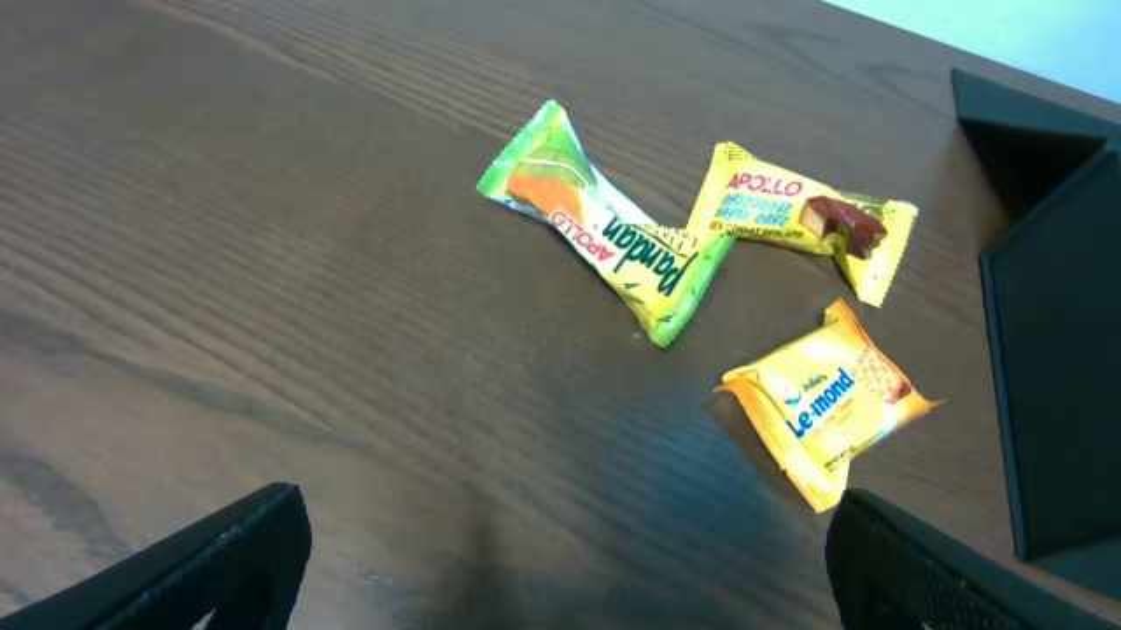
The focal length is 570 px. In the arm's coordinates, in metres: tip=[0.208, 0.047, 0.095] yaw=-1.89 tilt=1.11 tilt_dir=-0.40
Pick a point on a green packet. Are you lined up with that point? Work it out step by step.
Green packet: pixel (655, 261)
Spot straight below the gripper: (505, 622)
Offset right in the picture ≈ 0.051 m
Offset up in the picture ≈ 0.133 m
Picture right, in the arm's axes = (cos(yaw), sin(yaw)) = (cos(-1.89), sin(-1.89)) = (-0.314, -0.949)
Picture up, in the arm's axes = (-sin(yaw), cos(yaw)) = (0.949, -0.314)
Move = offset right × picture right + offset up × picture up = 0.051 × (-0.314, -0.949) + 0.133 × (0.949, -0.314) = (0.110, -0.090) m
Goal = tip + move = (0.208, 0.047) + (0.110, -0.090) = (0.318, -0.043) m
Length of the move = √(0.110² + (-0.090)²) = 0.142 m
Lined up (within 0.02 m)? 0.142 ≥ 0.02, so no
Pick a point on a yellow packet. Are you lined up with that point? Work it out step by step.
Yellow packet: pixel (827, 394)
Spot straight below the gripper: (505, 622)
Offset right in the picture ≈ 0.117 m
Offset up in the picture ≈ 0.077 m
Picture right, in the arm's axes = (cos(yaw), sin(yaw)) = (cos(-1.89), sin(-1.89)) = (-0.314, -0.949)
Picture up, in the arm's axes = (-sin(yaw), cos(yaw)) = (0.949, -0.314)
Move = offset right × picture right + offset up × picture up = 0.117 × (-0.314, -0.949) + 0.077 × (0.949, -0.314) = (0.036, -0.135) m
Goal = tip + move = (0.208, 0.047) + (0.036, -0.135) = (0.244, -0.088) m
Length of the move = √(0.036² + (-0.135)²) = 0.140 m
Lined up (within 0.02 m)? 0.140 ≥ 0.02, so no
